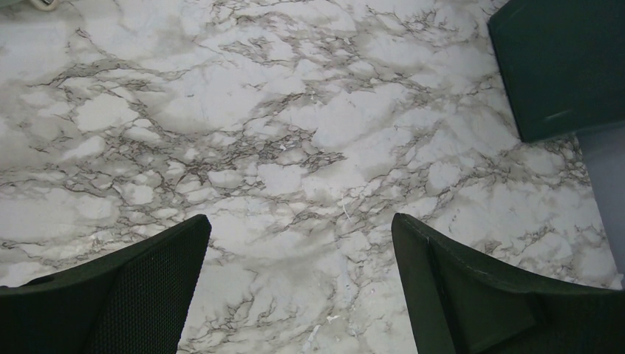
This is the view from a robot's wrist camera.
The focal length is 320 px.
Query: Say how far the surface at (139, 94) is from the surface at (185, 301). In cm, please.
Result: 32.0 cm
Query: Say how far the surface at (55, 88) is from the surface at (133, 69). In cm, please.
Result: 7.7 cm
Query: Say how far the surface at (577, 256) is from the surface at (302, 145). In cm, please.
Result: 56.7 cm
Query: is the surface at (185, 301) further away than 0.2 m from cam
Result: no
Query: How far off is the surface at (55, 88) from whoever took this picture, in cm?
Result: 33.7 cm
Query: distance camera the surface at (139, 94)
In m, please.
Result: 0.366 m
